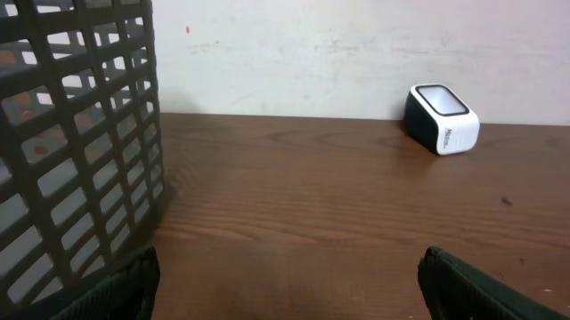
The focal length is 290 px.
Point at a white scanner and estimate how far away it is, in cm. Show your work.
Location: (442, 131)
Edge pixels: (408, 92), (469, 150)
Span in the image = sqrt((469 - 408)^2 + (150 - 92)^2) = 84 px
Real span: about 14.3 cm
Distance = focal length * real span / span in the image = 290 * 14.3 / 84 = 49.4 cm
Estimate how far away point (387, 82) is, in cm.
57.6
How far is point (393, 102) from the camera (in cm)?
59.8
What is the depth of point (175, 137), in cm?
52.9
